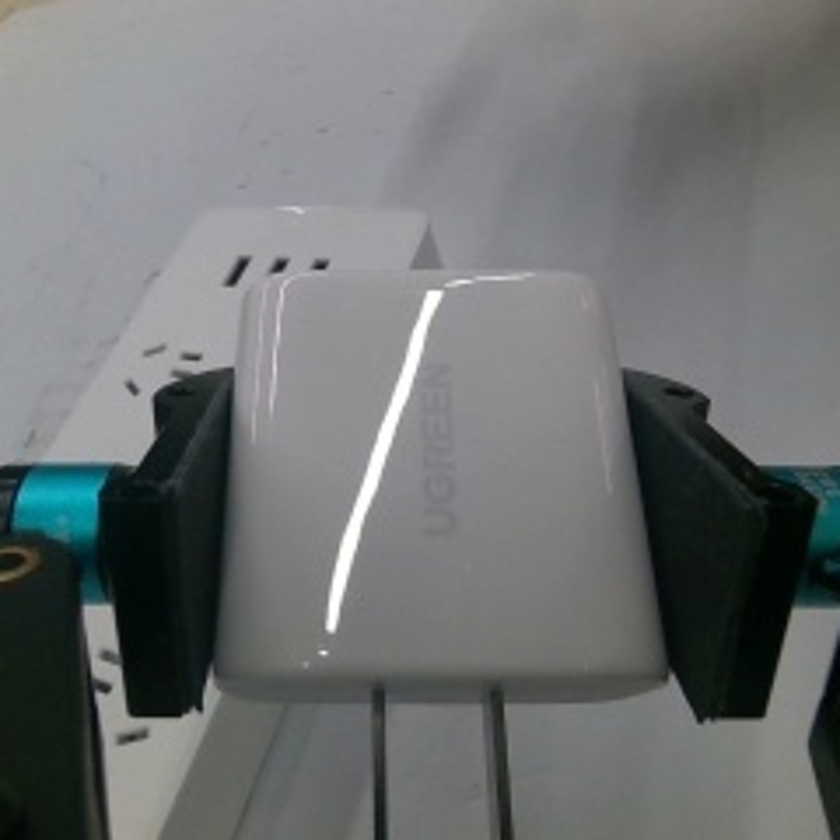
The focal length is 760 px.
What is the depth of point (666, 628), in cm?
7.3
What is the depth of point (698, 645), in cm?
6.7
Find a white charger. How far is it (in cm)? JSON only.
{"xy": [439, 568], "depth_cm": 7.1}
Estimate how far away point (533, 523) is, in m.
0.072
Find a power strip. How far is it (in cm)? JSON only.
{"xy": [180, 761], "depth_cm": 15.3}
